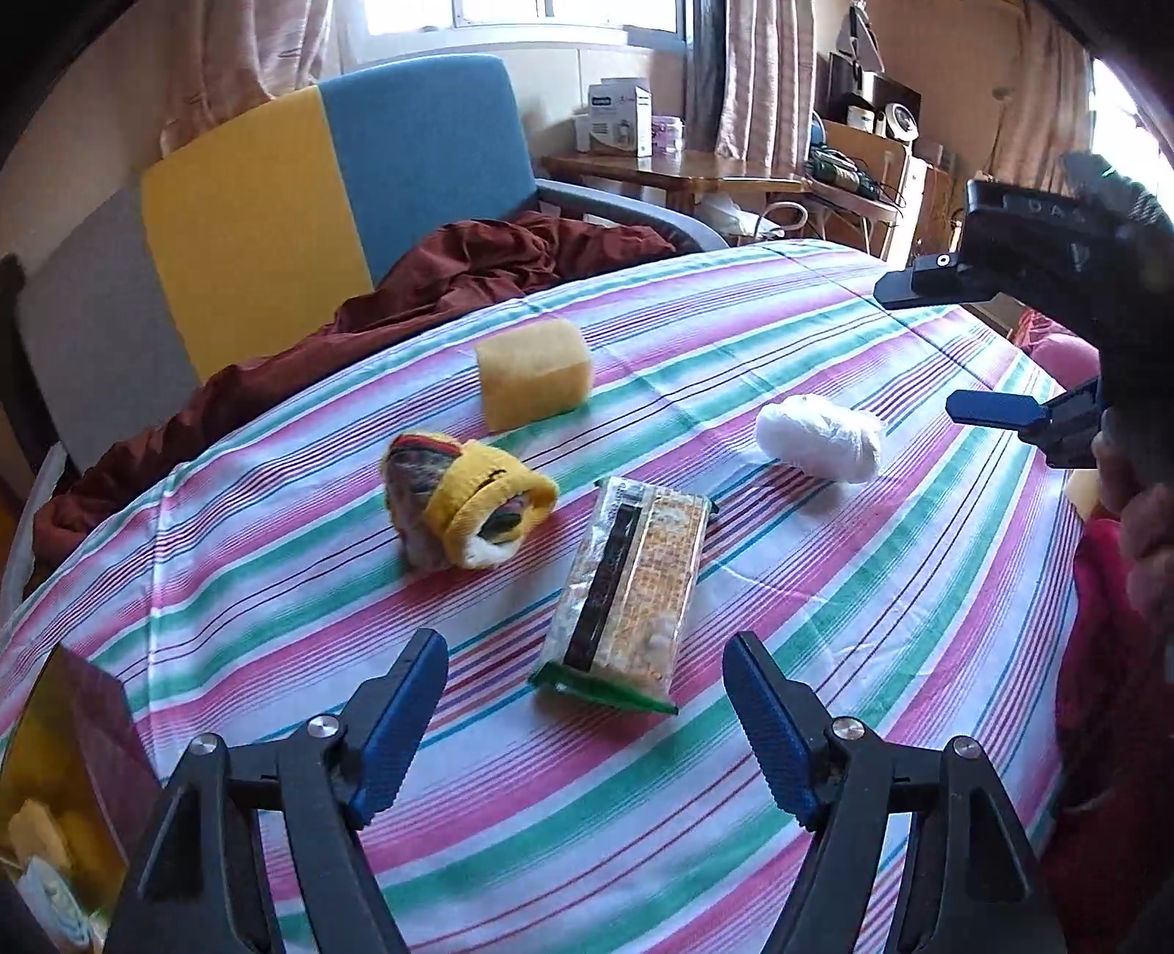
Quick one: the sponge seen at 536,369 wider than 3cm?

Yes

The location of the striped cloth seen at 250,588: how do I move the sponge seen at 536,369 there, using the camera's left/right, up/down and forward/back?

14.9cm to the left; 11.8cm down; 5.0cm back

